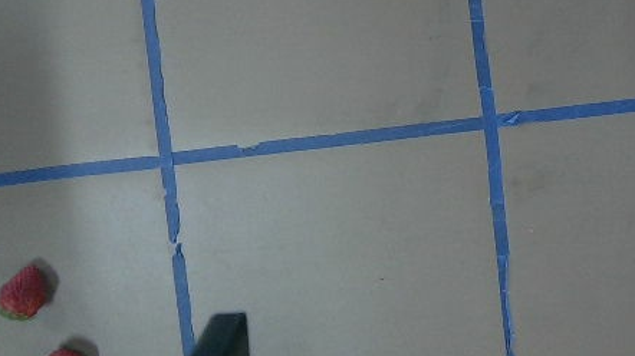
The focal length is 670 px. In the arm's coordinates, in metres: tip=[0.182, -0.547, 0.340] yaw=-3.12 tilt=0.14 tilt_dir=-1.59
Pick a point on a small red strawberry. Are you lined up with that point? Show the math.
Small red strawberry: at (23, 294)
Spot straight below the gripper: (417, 177)
Error right in the picture ~ -0.285 m
Error up in the picture ~ -0.075 m
Picture right, in the arm's axes = (cos(yaw), sin(yaw)) = (cos(-3.12), sin(-3.12)) = (-1.000, -0.022)
Picture up, in the arm's axes = (-sin(yaw), cos(yaw)) = (0.022, -1.000)
Move = error right * picture right + error up * picture up = -0.285 * (-1.000, -0.022) + (-0.075) * (0.022, -1.000) = (0.283, 0.081) m
New position = tip + move = (0.182, -0.547) + (0.283, 0.081) = (0.465, -0.466) m
Length of the move = sqrt(0.283**2 + 0.081**2) = 0.294 m
Lined up (within 0.02 m)? 0.294 >= 0.02, so no
